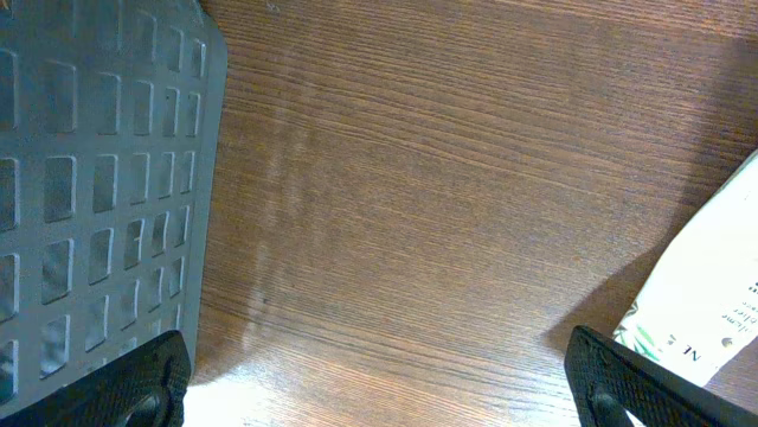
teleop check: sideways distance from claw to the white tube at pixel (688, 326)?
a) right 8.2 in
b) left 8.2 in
a)
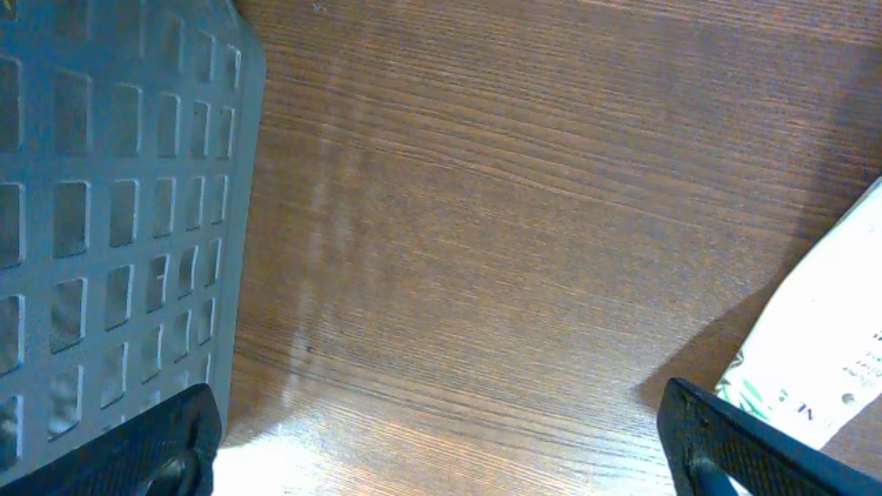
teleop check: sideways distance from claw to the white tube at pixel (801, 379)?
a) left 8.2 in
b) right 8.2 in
b)
